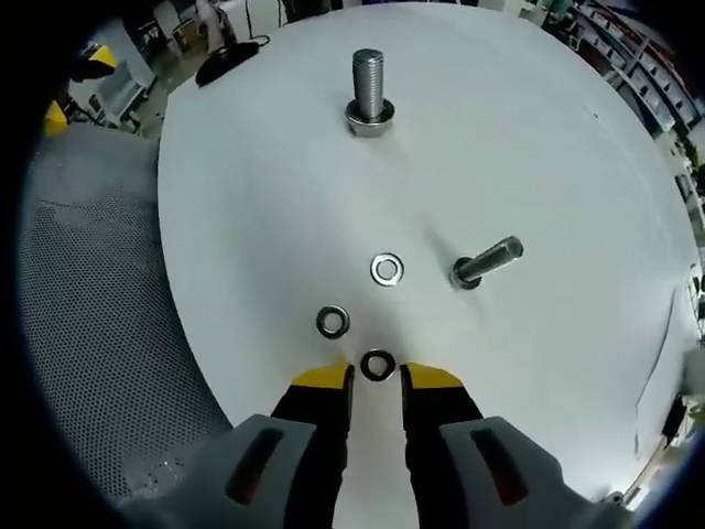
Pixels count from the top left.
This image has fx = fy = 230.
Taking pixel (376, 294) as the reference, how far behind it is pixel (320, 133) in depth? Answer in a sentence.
Relative to pixel (376, 294), pixel (320, 133) is further back by 2.9 centimetres.
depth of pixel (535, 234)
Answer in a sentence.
The camera is separated from pixel (535, 234) by 13.6 centimetres.
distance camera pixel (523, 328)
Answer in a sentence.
The picture puts pixel (523, 328) at a depth of 12.3 centimetres.
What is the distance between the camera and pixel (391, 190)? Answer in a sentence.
From the viewpoint of this photo, pixel (391, 190) is 14.6 centimetres away.
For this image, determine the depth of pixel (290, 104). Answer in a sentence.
Pixel (290, 104) appears at a camera distance of 17.3 centimetres.
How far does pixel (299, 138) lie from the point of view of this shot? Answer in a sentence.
In this image, the depth of pixel (299, 138) is roughly 16.1 centimetres.
